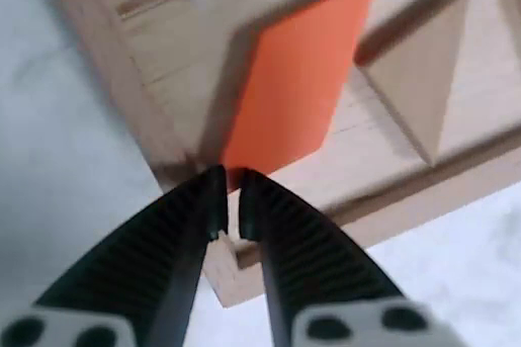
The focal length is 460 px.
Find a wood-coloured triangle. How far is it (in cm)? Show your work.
Position in the image: (411, 72)
Edge pixels: (367, 57), (452, 75)
Size in the image = sqrt((452 - 367)^2 + (75 - 57)^2) = 87 px
Real size ≈ 2.4 cm
Depth = focal length * real size / size in the image = 460 * 2.4 / 87 = 12.7 cm
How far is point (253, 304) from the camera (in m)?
0.14
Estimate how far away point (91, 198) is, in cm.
13.6
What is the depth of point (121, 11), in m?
0.12
